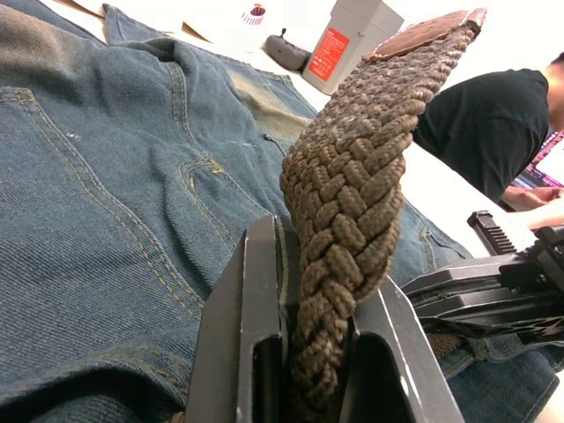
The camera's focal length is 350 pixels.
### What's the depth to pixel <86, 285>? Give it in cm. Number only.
12.9

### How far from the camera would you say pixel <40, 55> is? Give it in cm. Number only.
21.0

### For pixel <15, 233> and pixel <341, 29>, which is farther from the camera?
pixel <341, 29>

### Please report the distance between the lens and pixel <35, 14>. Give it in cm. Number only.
28.0

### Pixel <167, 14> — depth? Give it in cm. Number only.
45.4

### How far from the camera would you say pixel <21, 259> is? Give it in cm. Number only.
12.4

